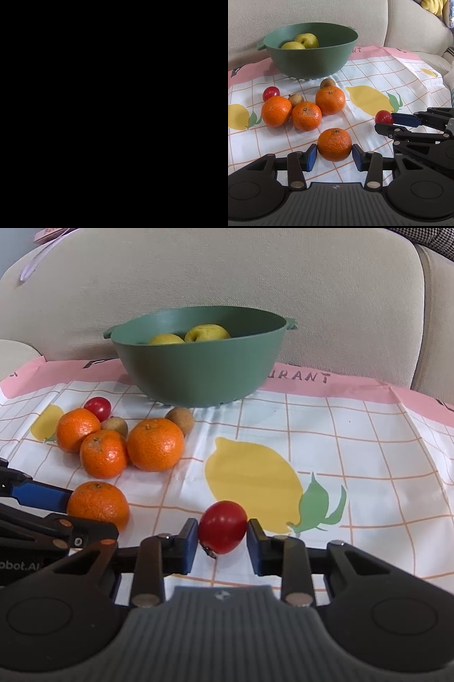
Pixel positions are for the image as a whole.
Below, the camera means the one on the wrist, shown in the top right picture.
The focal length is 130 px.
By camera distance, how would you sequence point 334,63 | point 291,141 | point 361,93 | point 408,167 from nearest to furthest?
1. point 408,167
2. point 291,141
3. point 334,63
4. point 361,93

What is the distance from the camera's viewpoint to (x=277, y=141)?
0.173 metres

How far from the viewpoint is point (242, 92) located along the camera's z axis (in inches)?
7.95

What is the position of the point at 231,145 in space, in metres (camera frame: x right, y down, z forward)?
(-0.170, 0.050, 0.145)

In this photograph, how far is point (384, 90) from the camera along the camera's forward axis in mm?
274

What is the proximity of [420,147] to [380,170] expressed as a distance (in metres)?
0.058

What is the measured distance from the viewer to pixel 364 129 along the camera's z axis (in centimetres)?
21.0

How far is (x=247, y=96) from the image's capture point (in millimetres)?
200

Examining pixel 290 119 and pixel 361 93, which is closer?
pixel 290 119

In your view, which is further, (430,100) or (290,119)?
(430,100)

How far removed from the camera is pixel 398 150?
0.118 m

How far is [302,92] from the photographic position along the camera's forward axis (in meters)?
0.230

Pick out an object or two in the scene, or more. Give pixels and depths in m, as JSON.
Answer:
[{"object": "tomato", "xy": [383, 116], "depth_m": 0.194}, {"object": "green bowl", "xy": [310, 57], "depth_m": 0.179}]

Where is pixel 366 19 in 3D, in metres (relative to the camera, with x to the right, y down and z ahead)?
(0.094, -0.330, 0.368)

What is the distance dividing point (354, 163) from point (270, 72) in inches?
9.77

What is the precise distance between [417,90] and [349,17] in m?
0.306

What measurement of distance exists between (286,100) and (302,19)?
0.270 meters

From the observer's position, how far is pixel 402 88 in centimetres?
28.9
